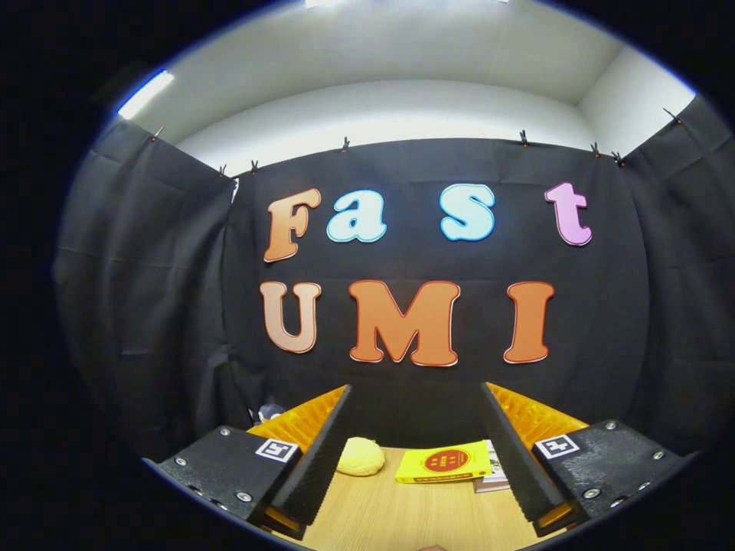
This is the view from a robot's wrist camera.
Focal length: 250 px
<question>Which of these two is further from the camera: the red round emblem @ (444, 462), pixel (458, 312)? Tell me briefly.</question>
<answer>pixel (458, 312)</answer>
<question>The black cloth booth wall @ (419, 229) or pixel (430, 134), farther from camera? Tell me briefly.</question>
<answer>Pixel (430, 134) is more distant.</answer>
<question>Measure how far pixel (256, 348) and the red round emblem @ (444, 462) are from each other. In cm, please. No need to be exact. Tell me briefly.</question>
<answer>Just about 92 cm.</answer>
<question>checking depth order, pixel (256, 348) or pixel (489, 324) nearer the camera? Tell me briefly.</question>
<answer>Pixel (489, 324) sits closer.</answer>
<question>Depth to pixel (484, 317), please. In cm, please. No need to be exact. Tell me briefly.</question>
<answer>About 73 cm.</answer>
